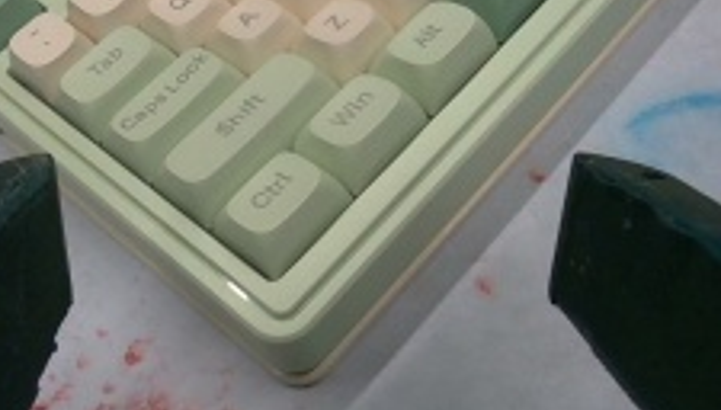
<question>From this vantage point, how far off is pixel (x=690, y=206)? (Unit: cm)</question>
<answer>9.0</answer>
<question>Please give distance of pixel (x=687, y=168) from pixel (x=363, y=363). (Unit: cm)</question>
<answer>7.9</answer>
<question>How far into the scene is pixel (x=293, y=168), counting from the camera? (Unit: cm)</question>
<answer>13.3</answer>
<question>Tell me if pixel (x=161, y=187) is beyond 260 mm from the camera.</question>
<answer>Nope.</answer>
